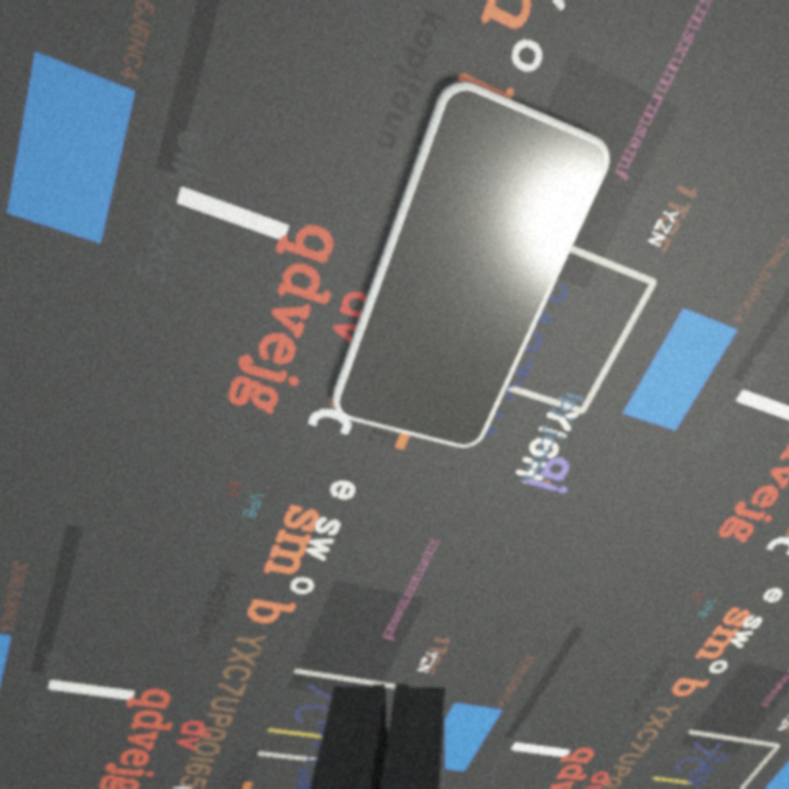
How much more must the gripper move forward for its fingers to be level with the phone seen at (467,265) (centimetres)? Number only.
22.7
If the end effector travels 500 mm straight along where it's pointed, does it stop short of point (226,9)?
no
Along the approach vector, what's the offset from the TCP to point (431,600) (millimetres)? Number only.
252
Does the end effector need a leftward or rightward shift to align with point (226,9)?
left
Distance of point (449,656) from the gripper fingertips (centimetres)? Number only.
34.1
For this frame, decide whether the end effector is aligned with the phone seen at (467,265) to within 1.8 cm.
yes
